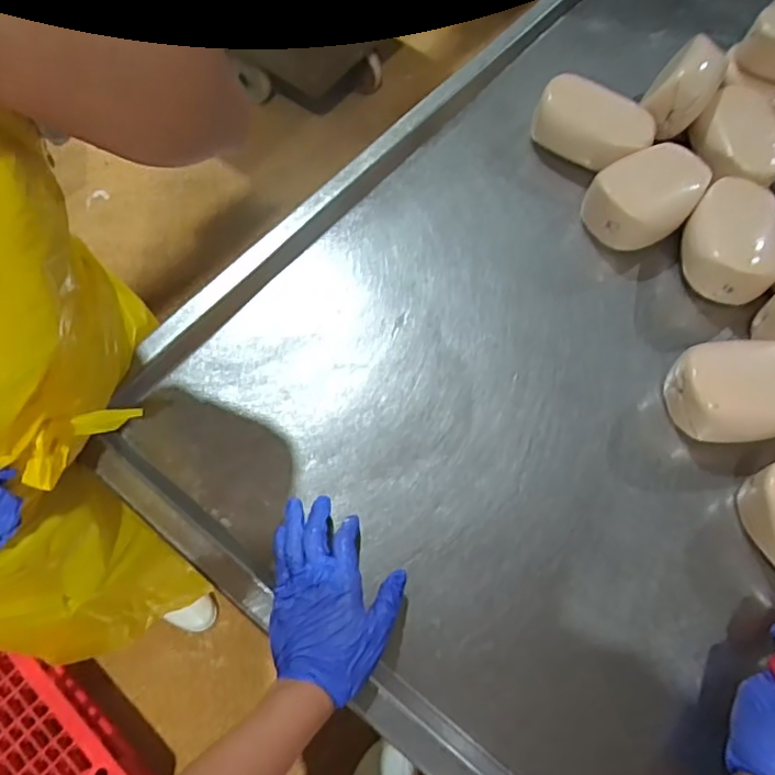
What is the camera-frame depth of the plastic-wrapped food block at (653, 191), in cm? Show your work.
Opposite edges: (587, 232), (702, 161)
Actual span across the line of sight ≈ 16.2 cm
Span in pixels = √((702 - 587)² + (232 - 161)²) = 135 px
Focal length ≈ 620 px
Depth = focal length × actual span / span in pixels = 620 × 16.2 / 135 = 74.4 cm
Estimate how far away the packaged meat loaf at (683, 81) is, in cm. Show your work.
Opposite edges: (725, 52), (655, 138)
Actual span across the line of sight ≈ 14.1 cm
Span in pixels = √((725 - 655)² + (138 - 52)²) = 111 px
Depth = focal length × actual span / span in pixels = 620 × 14.1 / 111 = 78.8 cm
